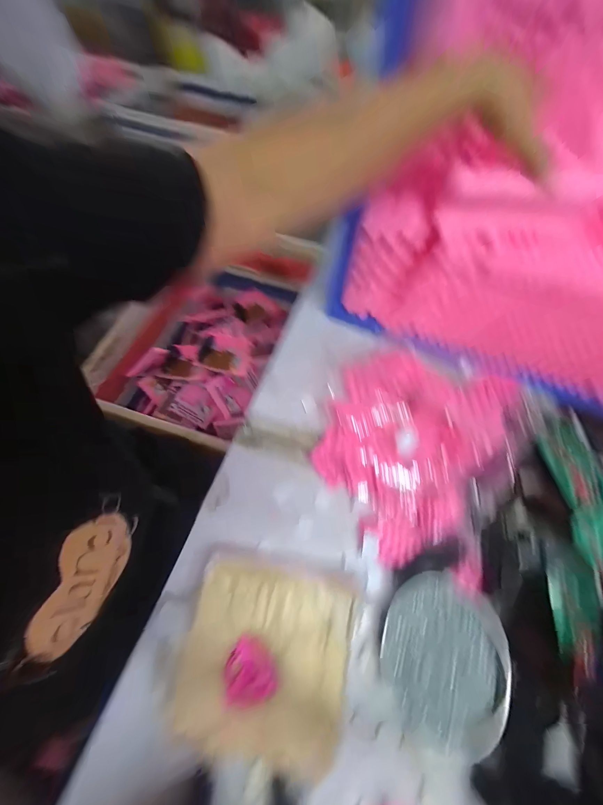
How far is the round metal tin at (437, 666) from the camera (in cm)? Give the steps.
Edges: (445, 571), (446, 755)
Actual span ~ 20.4 cm
Span in pixels = sqrt((446 - 445)**2 + (755 - 571)**2) = 184 px
Focal length ~ 280 px
Distance = focal length * actual span / span in pixels = 280 * 20.4 / 184 = 31.0 cm
